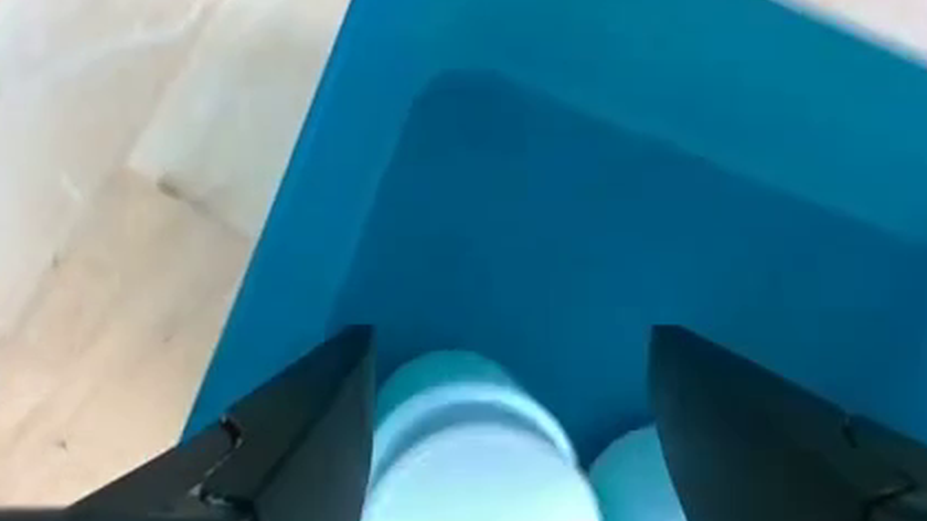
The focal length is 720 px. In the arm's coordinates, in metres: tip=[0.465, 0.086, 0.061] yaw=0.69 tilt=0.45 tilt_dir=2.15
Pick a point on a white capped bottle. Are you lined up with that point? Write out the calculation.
White capped bottle: at (477, 508)
Where the gripper would land: (491, 342)
Gap right in the picture ≈ -0.009 m
Gap up in the picture ≈ -0.019 m
Picture right, in the arm's axes = (cos(yaw), sin(yaw)) = (cos(0.69), sin(0.69)) = (0.771, 0.637)
Picture up, in the arm's axes = (-sin(yaw), cos(yaw)) = (-0.637, 0.771)
Move = gap right × picture right + gap up × picture up = -0.009 × (0.771, 0.637) + (-0.019) × (-0.637, 0.771) = (0.005, -0.020) m
Goal = tip + move = (0.465, 0.086) + (0.005, -0.020) = (0.470, 0.066) m
Length of the move = √(0.005² + (-0.020)²) = 0.021 m
Lined up (within 0.02 m)? 0.021 ≥ 0.02, so no
